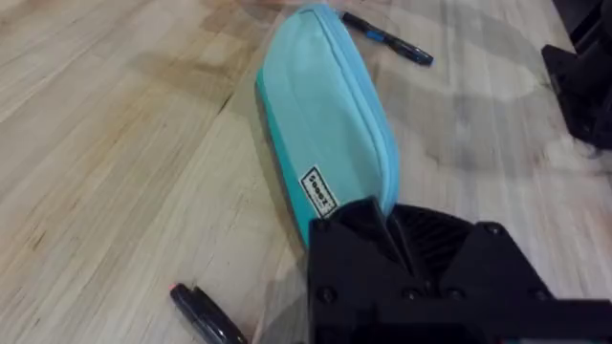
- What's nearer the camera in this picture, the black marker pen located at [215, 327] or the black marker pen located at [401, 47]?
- the black marker pen located at [215, 327]
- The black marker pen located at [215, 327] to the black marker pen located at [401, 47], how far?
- 38 centimetres
